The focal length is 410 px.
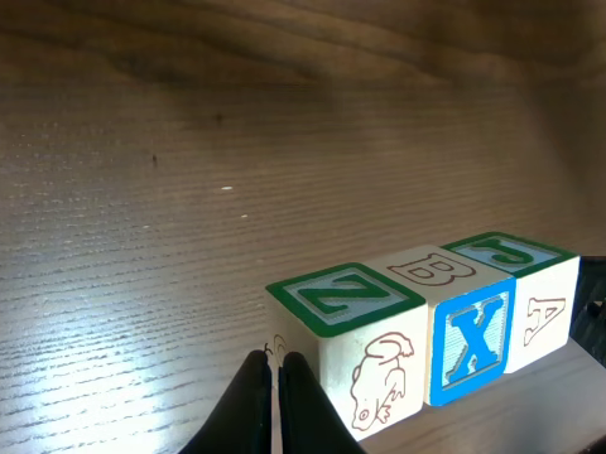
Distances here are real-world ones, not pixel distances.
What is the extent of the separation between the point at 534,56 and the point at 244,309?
0.914 feet

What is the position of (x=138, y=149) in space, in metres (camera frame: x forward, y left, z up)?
(0.183, 0.076, 0.036)

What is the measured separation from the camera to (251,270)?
0.22m

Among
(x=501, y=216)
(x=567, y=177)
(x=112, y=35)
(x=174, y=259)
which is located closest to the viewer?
(x=112, y=35)

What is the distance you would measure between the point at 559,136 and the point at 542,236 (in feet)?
0.27

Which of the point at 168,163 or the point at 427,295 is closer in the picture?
the point at 427,295

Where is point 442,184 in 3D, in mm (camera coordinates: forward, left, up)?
(285, -94, 29)

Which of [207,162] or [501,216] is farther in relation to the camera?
[501,216]

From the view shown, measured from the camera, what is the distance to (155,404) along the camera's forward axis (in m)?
0.21

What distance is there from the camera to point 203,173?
0.659ft

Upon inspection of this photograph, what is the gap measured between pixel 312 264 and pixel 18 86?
16.7 centimetres

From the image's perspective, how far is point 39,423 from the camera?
0.18 m

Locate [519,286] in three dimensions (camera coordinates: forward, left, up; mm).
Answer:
(111, -57, -16)

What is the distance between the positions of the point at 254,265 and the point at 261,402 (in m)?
0.15

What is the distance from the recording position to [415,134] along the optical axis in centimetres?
26.6

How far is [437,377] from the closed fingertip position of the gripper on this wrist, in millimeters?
40

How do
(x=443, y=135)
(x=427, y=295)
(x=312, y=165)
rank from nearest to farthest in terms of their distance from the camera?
(x=427, y=295)
(x=312, y=165)
(x=443, y=135)

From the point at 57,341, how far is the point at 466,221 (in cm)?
26.6

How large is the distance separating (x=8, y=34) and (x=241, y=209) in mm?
123

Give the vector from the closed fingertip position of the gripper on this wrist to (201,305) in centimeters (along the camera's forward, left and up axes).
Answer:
(11.6, 4.6, -0.7)

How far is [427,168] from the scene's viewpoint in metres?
0.28

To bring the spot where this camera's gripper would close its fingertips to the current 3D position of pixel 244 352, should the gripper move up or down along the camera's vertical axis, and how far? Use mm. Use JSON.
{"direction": "down", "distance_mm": 37}

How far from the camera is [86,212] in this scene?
0.18 metres

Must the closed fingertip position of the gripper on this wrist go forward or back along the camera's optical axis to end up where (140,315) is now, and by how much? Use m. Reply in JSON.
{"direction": "forward", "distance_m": 0.101}

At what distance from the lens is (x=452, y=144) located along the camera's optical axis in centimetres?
28.3

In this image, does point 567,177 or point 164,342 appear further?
point 567,177

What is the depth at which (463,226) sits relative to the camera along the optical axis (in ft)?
0.99
